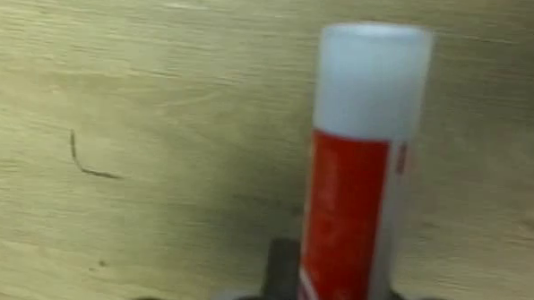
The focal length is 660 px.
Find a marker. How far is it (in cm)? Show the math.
Position in the image: (356, 204)
Endpoints: (305, 211), (394, 227)
Apparent size = sqrt((394 - 305)**2 + (227 - 211)**2) = 90 px
Real size ~ 1.6 cm
Depth = focal length * real size / apparent size = 660 * 1.6 / 90 = 11.7 cm
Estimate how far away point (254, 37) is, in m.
0.315
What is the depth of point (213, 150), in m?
0.356
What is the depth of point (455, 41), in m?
0.298
